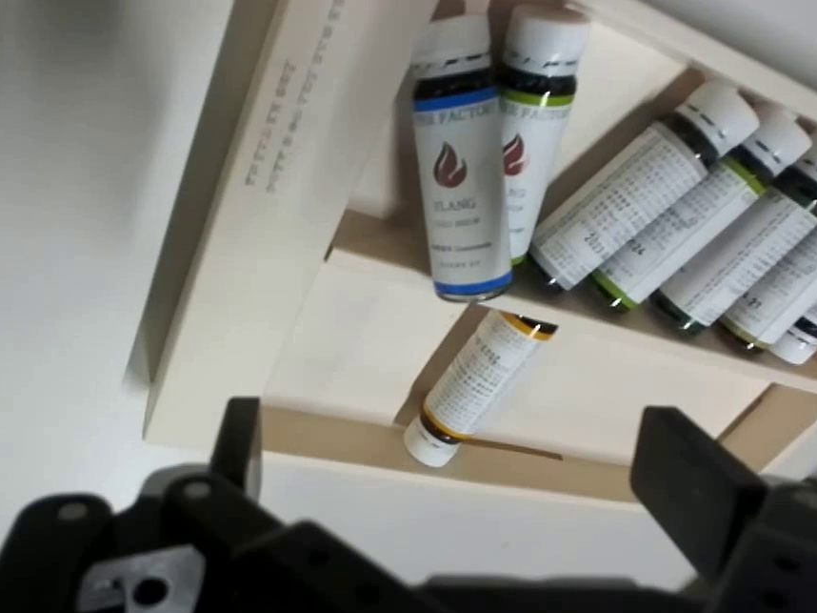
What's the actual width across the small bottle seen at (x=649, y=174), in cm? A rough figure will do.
About 2cm across.

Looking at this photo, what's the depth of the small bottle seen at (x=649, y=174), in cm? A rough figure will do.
The small bottle seen at (x=649, y=174) sits about 22cm away.

